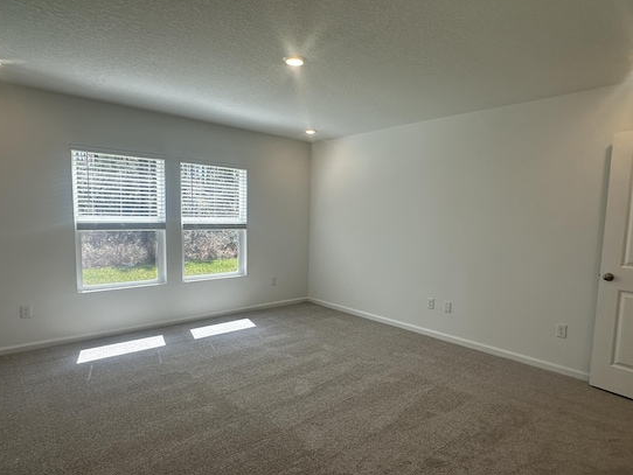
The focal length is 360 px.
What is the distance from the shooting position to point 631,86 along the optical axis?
284 centimetres

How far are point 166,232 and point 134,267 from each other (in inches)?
20.8

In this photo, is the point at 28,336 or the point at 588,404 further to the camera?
the point at 28,336

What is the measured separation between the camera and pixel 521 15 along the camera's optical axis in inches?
78.0

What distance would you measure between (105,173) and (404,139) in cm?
337

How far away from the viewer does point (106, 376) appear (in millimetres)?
3019

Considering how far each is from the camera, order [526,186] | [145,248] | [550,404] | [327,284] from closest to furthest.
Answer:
[550,404], [526,186], [145,248], [327,284]

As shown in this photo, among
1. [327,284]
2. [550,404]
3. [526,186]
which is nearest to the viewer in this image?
[550,404]

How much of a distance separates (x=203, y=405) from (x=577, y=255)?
10.9ft

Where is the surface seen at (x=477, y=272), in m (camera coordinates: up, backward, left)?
(-0.37, -3.75, -1.69)

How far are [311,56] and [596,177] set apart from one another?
254 cm

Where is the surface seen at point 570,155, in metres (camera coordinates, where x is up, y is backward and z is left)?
(0.71, -3.13, -2.22)

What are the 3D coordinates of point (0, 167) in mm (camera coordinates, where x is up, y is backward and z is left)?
(629, -3370, 2861)

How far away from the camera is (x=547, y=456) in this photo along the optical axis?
2.03 meters

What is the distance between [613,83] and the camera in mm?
2877

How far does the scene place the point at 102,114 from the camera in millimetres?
3853

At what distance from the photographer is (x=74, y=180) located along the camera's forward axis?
148 inches

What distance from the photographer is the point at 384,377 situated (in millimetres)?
3053

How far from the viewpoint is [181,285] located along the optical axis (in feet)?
14.7

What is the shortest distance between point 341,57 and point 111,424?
9.56ft

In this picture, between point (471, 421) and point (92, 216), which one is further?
point (92, 216)

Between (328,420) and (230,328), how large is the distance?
2.24m

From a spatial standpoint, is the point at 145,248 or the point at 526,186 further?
the point at 145,248
